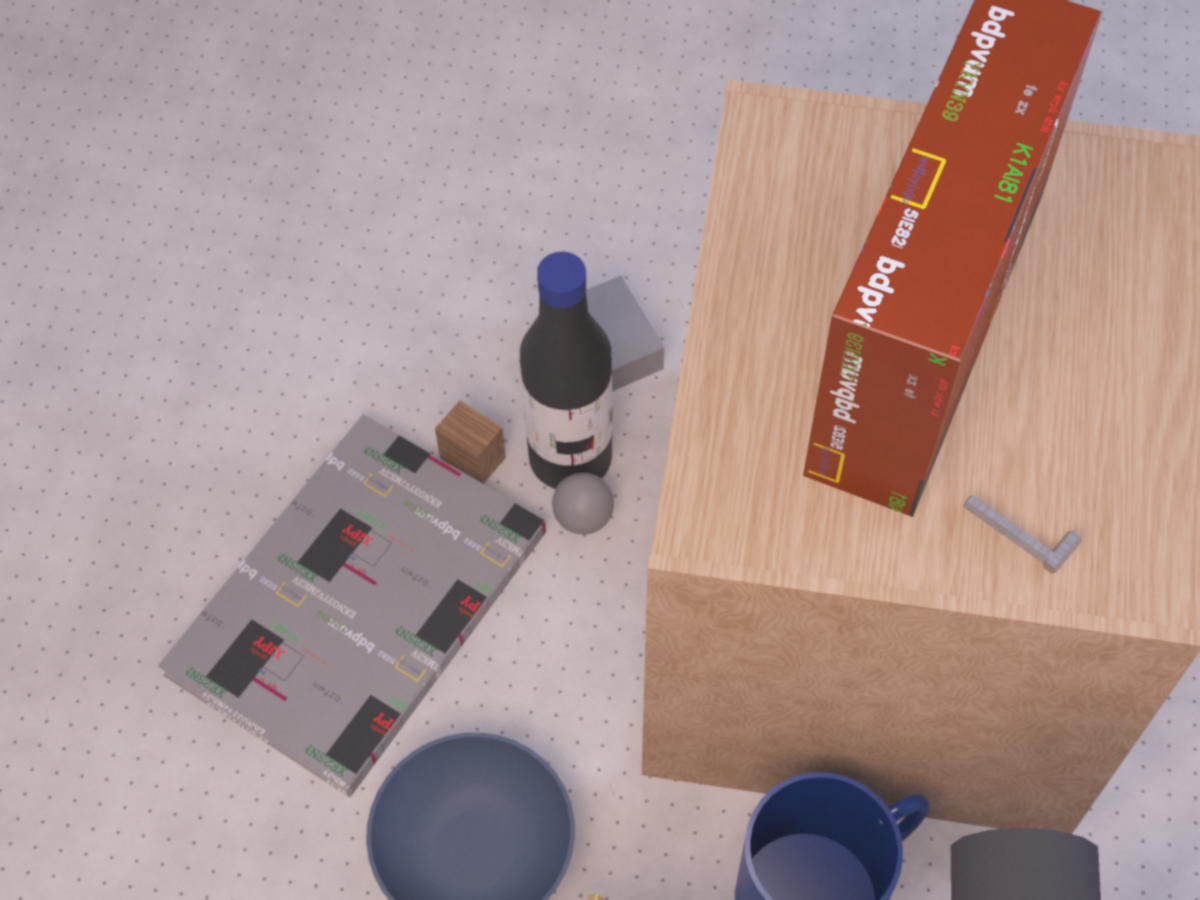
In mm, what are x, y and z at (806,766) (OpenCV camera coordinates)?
(127, 195, 1164)

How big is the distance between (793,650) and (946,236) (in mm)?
261

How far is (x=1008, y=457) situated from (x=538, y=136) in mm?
617

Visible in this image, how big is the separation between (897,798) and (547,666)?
247mm

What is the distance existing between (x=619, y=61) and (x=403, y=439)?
38.8 cm

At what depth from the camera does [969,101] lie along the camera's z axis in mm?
895

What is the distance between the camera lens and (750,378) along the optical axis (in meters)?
1.002

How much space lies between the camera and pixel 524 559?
1.299 metres

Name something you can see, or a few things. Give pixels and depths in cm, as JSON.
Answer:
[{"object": "hex key", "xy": [1024, 539], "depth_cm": 94.6}, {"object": "bottle", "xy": [566, 377], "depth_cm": 119.8}]

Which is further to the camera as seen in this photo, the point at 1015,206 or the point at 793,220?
the point at 793,220

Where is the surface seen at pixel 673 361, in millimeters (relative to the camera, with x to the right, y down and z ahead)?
(54, -65, 1378)

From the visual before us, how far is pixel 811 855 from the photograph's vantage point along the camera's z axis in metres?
1.197

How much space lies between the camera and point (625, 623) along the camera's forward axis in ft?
4.196

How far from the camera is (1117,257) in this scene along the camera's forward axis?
103.7cm

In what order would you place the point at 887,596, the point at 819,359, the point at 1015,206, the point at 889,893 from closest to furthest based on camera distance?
the point at 1015,206, the point at 887,596, the point at 819,359, the point at 889,893

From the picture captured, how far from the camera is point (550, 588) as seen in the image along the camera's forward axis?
129.2 centimetres

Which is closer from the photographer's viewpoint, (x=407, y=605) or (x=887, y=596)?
(x=887, y=596)

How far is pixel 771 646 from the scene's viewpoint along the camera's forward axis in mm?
1010
